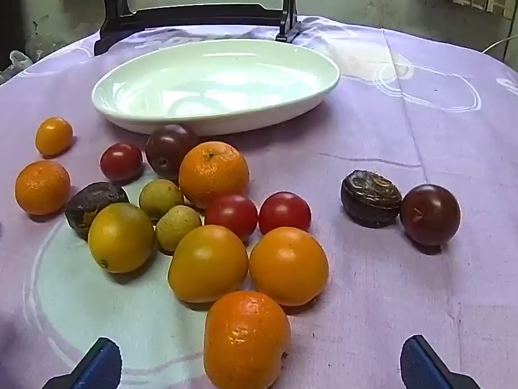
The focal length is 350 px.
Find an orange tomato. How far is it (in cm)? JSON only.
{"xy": [289, 266], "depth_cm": 15.8}
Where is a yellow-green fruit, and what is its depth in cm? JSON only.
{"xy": [180, 220], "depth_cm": 18.9}
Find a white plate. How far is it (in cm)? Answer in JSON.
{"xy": [215, 85], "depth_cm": 35.7}
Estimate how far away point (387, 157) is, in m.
0.270
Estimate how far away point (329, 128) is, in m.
0.302
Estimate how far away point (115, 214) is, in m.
0.174
